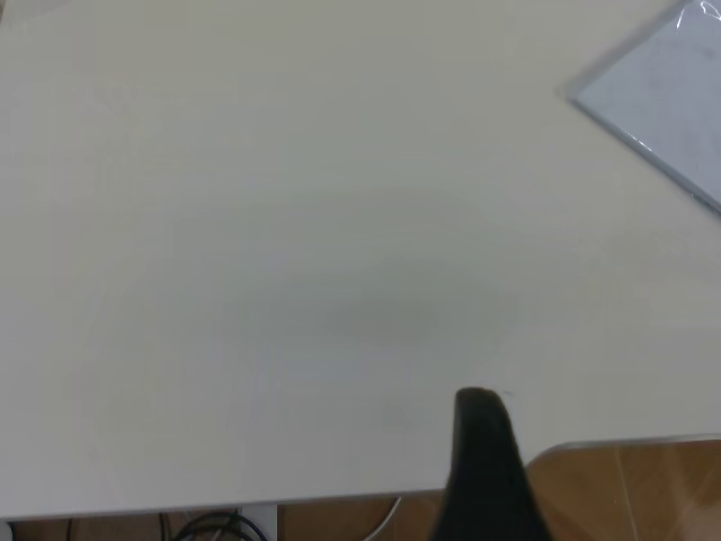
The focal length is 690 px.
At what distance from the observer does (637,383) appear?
47.3 cm

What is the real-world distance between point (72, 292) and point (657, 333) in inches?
16.36

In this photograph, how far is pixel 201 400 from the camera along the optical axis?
0.47 m

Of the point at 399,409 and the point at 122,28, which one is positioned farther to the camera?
the point at 122,28

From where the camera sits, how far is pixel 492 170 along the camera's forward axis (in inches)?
21.32

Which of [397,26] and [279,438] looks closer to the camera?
[279,438]

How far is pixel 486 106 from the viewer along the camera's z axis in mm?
566

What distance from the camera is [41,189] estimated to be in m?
0.53

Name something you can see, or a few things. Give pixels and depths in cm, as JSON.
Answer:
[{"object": "wooden floor", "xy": [631, 496], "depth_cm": 119.5}]

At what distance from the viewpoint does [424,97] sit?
1.869 feet

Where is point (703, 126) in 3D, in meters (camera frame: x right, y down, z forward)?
(0.267, -0.121, 0.556)

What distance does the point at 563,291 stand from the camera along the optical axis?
500 mm

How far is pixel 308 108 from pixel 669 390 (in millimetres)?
344

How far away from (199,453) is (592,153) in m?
0.37

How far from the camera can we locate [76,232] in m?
0.52

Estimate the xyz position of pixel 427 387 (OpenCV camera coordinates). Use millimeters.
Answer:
(40, 74, 471)

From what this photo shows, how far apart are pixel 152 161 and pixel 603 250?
0.35m
